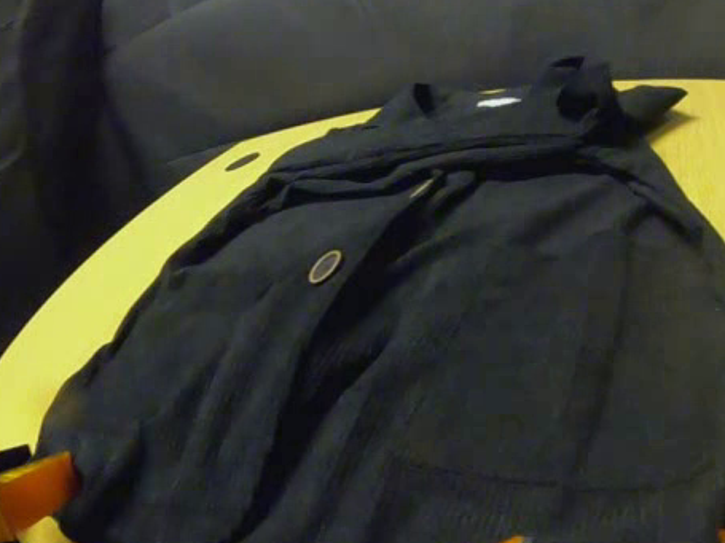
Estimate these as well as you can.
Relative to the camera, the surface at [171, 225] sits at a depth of 60 cm.
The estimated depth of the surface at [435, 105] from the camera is 57 cm.
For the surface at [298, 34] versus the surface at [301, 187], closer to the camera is the surface at [301, 187].
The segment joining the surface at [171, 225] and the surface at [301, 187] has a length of 27 cm.
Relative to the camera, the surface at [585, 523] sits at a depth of 12 cm.
